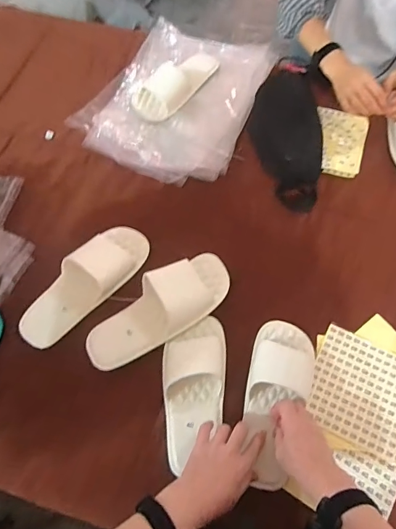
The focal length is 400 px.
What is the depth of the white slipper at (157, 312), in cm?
67.0
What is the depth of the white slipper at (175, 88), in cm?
90.4
